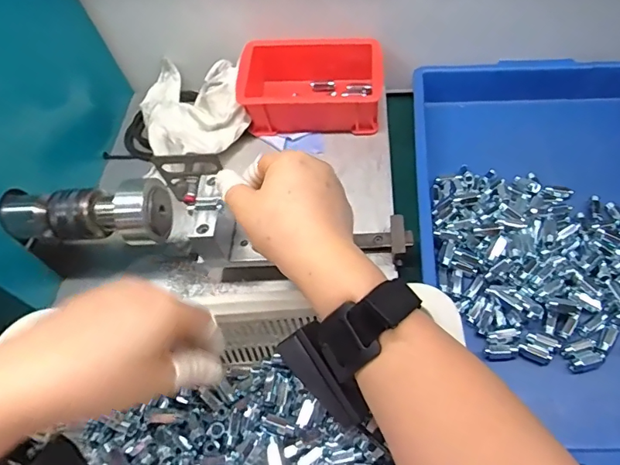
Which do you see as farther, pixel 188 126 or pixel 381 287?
pixel 188 126

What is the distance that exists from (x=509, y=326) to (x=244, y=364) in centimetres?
22.9

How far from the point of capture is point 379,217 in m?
0.437

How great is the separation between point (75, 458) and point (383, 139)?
380 mm

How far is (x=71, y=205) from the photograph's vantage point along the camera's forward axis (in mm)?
381

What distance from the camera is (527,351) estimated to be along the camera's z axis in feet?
1.163

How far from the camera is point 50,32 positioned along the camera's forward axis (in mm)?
536

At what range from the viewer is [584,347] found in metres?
0.348

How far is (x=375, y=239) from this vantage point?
1.340 ft

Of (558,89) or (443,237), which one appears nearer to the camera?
(443,237)

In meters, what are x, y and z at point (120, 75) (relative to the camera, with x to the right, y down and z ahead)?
(-0.212, -0.180, 0.567)

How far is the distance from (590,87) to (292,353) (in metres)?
0.460

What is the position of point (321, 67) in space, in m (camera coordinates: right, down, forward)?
(0.017, -0.192, 0.540)

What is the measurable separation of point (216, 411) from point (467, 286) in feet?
0.772

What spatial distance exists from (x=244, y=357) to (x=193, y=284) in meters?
0.083

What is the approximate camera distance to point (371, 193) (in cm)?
45.4

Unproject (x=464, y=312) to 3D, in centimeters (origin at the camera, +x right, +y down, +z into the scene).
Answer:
(13.8, 7.1, 38.7)

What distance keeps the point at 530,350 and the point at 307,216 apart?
0.739 feet

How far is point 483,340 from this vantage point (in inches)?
14.63

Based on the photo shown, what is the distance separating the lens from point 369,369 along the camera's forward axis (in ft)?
0.812

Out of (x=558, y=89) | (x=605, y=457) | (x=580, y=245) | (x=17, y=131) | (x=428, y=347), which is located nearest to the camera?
(x=428, y=347)

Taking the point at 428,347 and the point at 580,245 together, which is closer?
the point at 428,347

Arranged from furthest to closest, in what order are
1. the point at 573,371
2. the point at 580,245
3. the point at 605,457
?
the point at 580,245 → the point at 573,371 → the point at 605,457
